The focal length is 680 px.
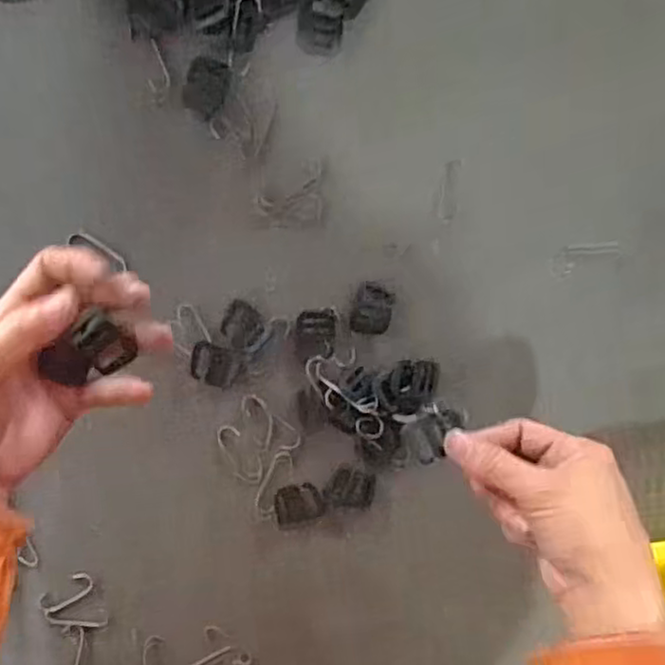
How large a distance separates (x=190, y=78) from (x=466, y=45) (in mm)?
169

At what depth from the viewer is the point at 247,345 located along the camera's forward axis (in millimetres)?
440

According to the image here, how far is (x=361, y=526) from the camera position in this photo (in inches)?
17.91

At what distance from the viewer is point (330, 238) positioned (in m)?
0.454

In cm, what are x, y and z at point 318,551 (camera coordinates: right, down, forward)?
(-0.9, 15.0, 45.0)

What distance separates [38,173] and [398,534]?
33.4 centimetres

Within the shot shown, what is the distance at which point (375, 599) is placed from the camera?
0.455 m

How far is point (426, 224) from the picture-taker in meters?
0.461

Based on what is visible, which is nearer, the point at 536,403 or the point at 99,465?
the point at 99,465

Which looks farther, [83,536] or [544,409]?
[544,409]

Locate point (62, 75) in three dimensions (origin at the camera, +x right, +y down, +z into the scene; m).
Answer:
(-0.169, -0.157, 0.435)

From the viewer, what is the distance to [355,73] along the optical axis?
0.456m

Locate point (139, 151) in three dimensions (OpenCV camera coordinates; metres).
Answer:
(-0.122, -0.111, 0.440)

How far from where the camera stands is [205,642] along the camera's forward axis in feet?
1.443

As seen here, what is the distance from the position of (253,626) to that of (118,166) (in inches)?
12.51

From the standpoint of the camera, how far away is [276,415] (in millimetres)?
445

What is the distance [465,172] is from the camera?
47.2 cm

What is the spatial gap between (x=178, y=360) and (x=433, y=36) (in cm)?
24.7

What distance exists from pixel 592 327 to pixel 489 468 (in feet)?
0.519

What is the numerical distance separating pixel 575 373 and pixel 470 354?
0.232 ft
